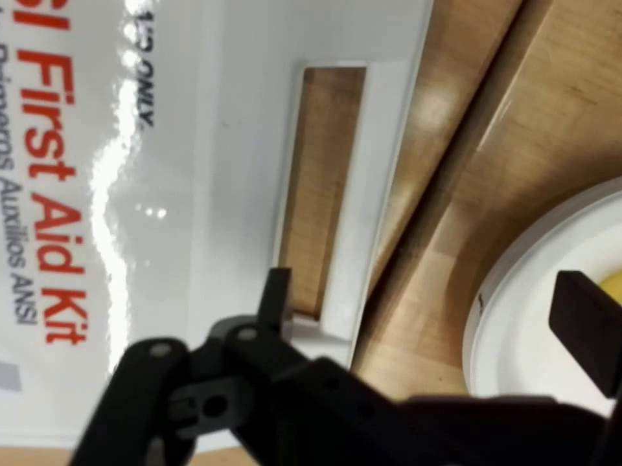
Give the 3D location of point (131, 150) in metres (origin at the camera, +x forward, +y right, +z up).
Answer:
(0.183, -0.067, 0.031)

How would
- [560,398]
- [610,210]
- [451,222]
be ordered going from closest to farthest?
1. [610,210]
2. [451,222]
3. [560,398]

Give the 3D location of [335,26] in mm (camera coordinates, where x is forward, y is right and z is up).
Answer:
(170, 9, 74)

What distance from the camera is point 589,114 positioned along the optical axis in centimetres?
18.1

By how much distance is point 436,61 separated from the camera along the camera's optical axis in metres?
0.174

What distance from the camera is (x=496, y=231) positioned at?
0.200 meters

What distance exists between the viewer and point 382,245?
0.204 metres

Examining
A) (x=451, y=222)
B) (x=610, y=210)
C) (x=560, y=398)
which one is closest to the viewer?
(x=610, y=210)

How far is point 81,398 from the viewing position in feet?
0.749

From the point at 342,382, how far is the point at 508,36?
0.490 feet

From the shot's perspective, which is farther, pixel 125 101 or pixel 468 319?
pixel 468 319

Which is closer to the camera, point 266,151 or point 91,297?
point 266,151

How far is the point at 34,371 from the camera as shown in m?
0.221

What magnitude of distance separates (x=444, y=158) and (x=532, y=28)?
0.057 meters

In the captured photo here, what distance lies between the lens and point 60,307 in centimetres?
20.9

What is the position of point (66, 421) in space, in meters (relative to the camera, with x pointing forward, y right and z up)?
(0.233, -0.116, -0.090)

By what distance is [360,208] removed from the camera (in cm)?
19.5

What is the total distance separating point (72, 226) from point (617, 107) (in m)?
0.220

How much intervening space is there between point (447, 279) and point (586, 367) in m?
0.080

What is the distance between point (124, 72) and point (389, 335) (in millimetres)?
155

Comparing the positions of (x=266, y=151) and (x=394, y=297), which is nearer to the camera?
(x=266, y=151)

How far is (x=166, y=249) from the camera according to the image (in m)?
0.201

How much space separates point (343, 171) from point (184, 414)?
11.2 centimetres
